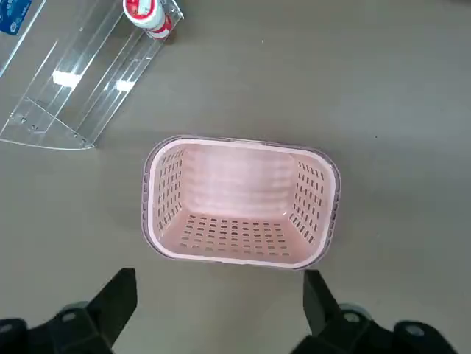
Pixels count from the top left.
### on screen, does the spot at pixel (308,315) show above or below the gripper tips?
In the 2D image, the spot at pixel (308,315) is below the gripper tips.

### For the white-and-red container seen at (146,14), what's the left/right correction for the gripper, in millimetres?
Estimate: 134 mm left.

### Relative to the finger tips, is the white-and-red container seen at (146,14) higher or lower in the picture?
In the picture, the white-and-red container seen at (146,14) appears higher than the finger tips.

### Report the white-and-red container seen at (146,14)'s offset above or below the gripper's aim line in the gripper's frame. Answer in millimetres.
Go 265 mm up.

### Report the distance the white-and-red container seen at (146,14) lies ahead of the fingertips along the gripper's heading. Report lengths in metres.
0.304 m along the approach axis.

